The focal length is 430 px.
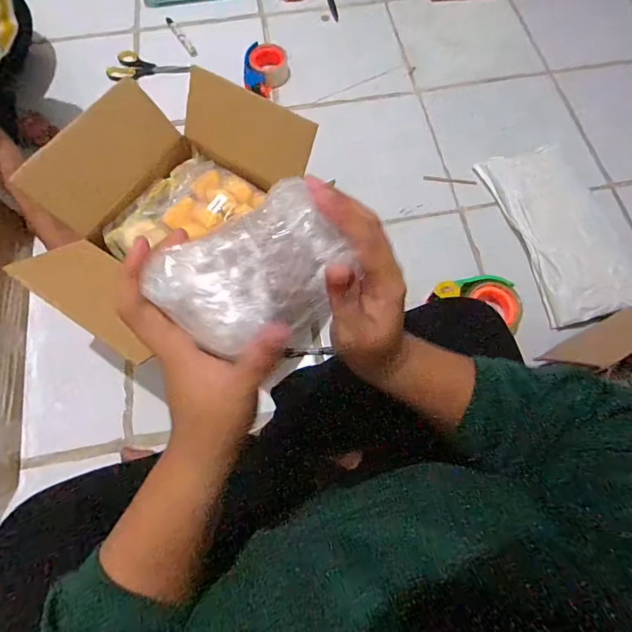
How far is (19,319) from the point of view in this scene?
0.71m

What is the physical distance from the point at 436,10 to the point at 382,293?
1088 mm

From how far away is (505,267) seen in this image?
784mm

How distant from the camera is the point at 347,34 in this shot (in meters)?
0.98

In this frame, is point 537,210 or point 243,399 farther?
point 537,210

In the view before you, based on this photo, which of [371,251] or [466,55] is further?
[466,55]

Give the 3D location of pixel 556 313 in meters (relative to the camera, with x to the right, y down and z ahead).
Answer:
(0.404, -0.009, 0.712)

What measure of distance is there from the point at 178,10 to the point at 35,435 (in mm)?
980

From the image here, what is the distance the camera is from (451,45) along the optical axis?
1.02m

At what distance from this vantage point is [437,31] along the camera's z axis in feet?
3.34

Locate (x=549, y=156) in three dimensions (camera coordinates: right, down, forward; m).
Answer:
(0.446, -0.306, 0.764)

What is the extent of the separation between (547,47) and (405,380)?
129.0 centimetres

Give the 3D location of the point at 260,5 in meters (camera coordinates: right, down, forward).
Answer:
(-0.142, -0.798, 0.981)

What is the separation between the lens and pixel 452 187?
0.80 m

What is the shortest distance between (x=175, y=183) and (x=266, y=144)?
0.16 m

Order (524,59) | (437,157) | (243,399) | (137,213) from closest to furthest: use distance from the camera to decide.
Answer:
1. (243,399)
2. (137,213)
3. (437,157)
4. (524,59)

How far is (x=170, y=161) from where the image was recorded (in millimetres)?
656

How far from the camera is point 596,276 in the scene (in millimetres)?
706

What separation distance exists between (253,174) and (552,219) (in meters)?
0.53

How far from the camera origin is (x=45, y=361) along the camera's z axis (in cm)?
72.8

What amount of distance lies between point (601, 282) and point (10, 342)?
0.96m

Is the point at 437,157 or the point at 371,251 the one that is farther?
the point at 437,157

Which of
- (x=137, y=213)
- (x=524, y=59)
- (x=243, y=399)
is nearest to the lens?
(x=243, y=399)
